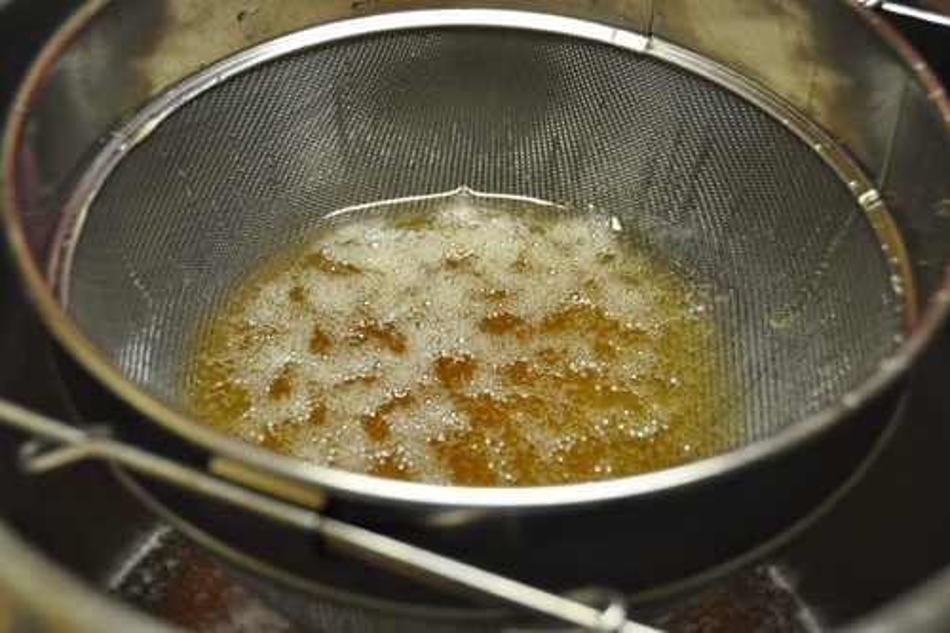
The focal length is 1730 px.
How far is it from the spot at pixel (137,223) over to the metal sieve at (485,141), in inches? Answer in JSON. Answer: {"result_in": 4.3}
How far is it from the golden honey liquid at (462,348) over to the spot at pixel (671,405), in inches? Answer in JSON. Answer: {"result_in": 2.3}
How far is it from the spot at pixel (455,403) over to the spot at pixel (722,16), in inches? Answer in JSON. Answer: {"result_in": 4.8}
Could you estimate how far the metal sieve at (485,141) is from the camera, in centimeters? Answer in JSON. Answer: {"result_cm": 50.2}
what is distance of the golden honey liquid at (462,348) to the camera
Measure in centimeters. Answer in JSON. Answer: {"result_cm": 46.5}
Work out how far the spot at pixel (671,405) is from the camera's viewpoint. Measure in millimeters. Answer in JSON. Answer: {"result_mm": 455}
